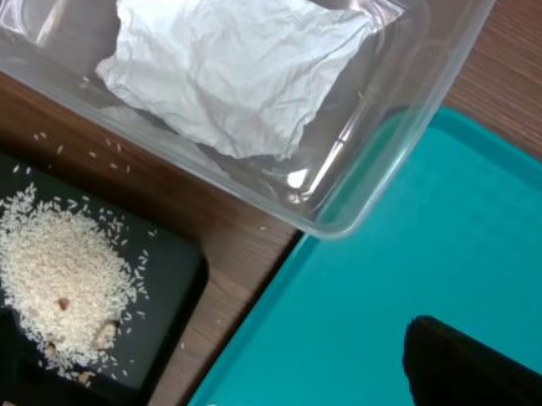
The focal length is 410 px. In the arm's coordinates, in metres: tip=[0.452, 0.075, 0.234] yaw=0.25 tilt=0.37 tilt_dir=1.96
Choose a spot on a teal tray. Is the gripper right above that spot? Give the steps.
Teal tray: pixel (476, 250)
Spot straight below the gripper: (229, 204)
Gap right in the picture ≈ 0.197 m
Gap up in the picture ≈ -0.033 m
Picture right, in the arm's axes = (cos(yaw), sin(yaw)) = (cos(0.25), sin(0.25)) = (0.969, 0.247)
Picture up, in the arm's axes = (-sin(yaw), cos(yaw)) = (-0.247, 0.969)
Move = gap right × picture right + gap up × picture up = 0.197 × (0.969, 0.247) + (-0.033) × (-0.247, 0.969) = (0.199, 0.017) m
New position = tip + move = (0.452, 0.075) + (0.199, 0.017) = (0.651, 0.092) m
Distance to move = √(0.199² + 0.017²) = 0.200 m
Lined up (within 0.02 m)? 0.200 ≥ 0.02, so no
